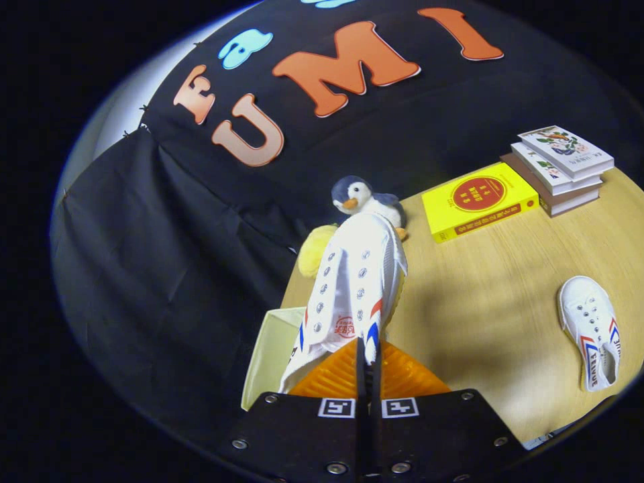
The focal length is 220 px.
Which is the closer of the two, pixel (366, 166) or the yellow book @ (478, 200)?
yellow book @ (478, 200)
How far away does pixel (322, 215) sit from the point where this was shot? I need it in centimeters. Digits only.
96.0
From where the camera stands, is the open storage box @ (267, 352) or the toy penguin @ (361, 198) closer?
open storage box
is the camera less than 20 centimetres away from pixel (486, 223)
No.
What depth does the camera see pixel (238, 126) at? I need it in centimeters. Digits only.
69.9
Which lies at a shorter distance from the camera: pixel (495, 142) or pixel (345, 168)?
pixel (495, 142)
